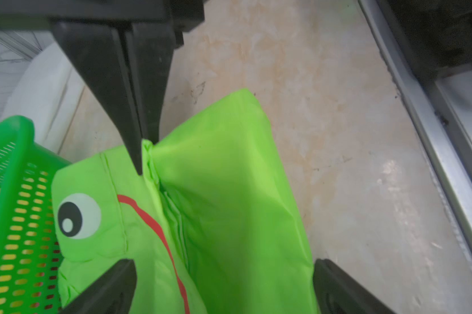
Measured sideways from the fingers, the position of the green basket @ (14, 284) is 17.7 cm to the left.
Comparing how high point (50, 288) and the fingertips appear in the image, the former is lower.
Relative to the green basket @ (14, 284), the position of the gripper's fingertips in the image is higher.
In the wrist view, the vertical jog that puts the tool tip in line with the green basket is 8.1 cm down.
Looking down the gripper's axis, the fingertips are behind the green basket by 3.8 cm.
